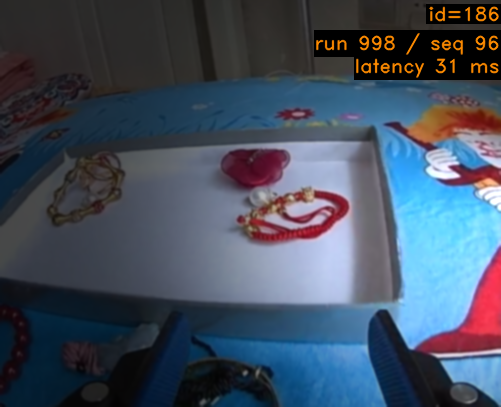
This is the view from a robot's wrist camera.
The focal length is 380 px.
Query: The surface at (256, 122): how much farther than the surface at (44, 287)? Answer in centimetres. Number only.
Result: 20.1
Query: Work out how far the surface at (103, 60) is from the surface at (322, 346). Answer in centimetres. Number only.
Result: 105.7
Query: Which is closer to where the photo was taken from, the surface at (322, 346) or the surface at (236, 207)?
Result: surface at (322, 346)
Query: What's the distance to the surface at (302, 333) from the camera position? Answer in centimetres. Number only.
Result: 16.2
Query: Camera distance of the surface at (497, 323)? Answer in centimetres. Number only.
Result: 15.2
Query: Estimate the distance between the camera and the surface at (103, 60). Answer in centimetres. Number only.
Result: 98.3
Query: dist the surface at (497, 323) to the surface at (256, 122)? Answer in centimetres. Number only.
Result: 29.7
